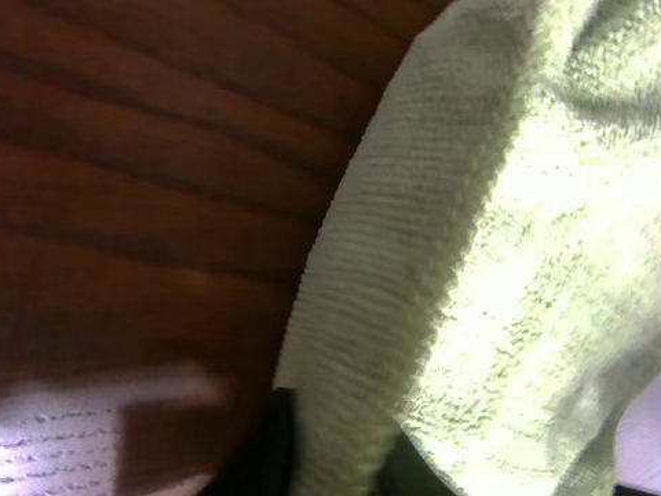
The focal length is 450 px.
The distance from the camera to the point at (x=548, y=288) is 17.4 cm.
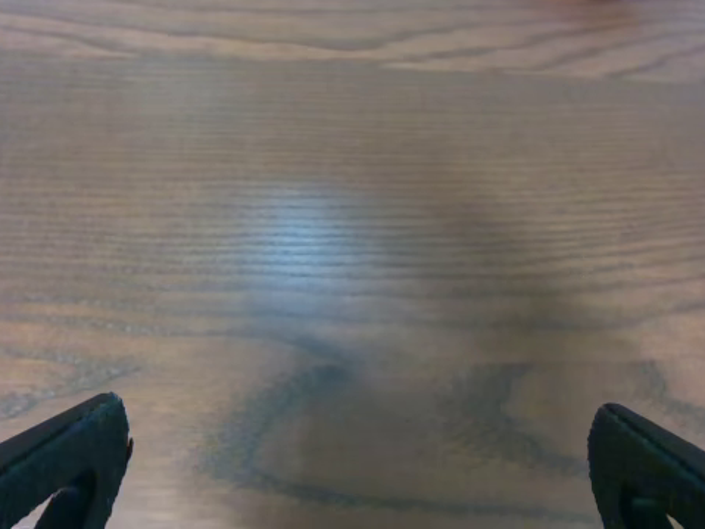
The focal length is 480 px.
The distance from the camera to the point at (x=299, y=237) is 22.0 cm.
